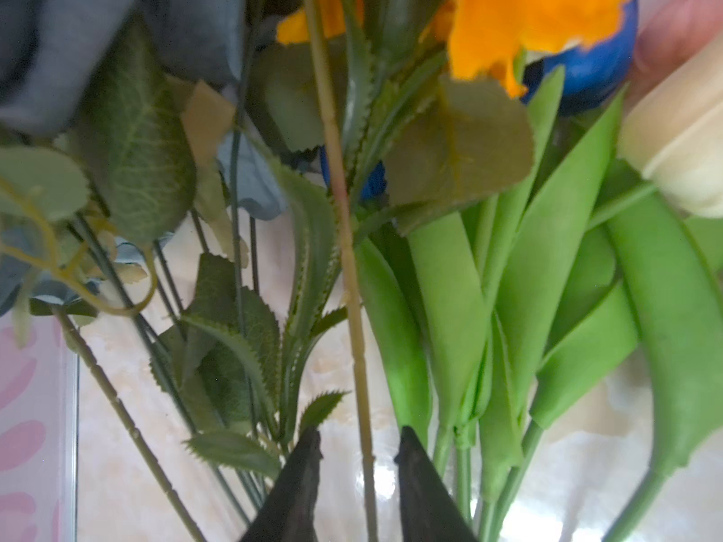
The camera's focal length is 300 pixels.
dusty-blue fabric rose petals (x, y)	x=4, y=57
